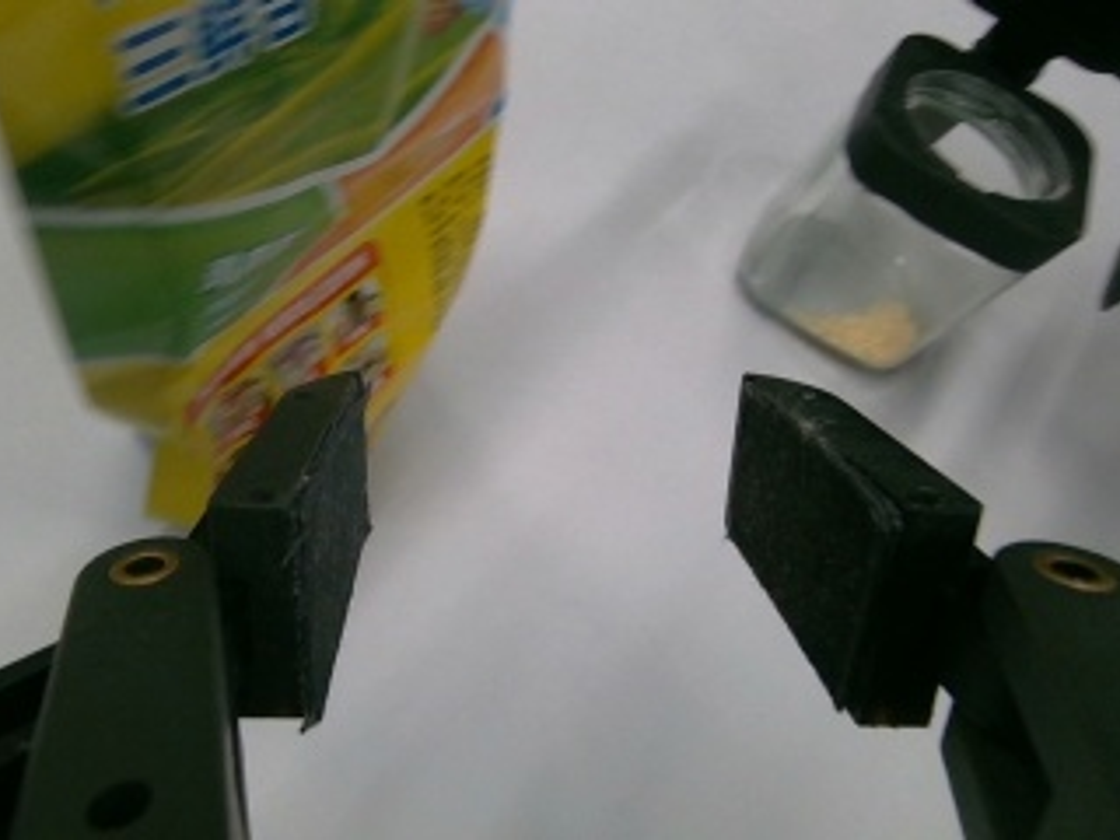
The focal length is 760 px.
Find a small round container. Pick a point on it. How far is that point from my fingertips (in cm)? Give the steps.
Where the fingertips would meet: pixel (543, 433), depth ≈ 11.2 cm
Small round container: pixel (932, 208), depth ≈ 22.7 cm
Ahead = object depth - fingertip depth = 22.7 - 11.2 = 11.5 cm
Right of the fingertips ≈ 12.7 cm
Down from the fingertips ≈ -6.6 cm
Straight-line distance = sqrt(ahead^2 + right^2 + down^2) = sqrt(11.5^2 + 12.7^2 + (-6.6)^2) = 18.4 cm
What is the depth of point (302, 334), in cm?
15.0
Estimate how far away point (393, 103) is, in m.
0.134
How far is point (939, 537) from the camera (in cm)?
7.1
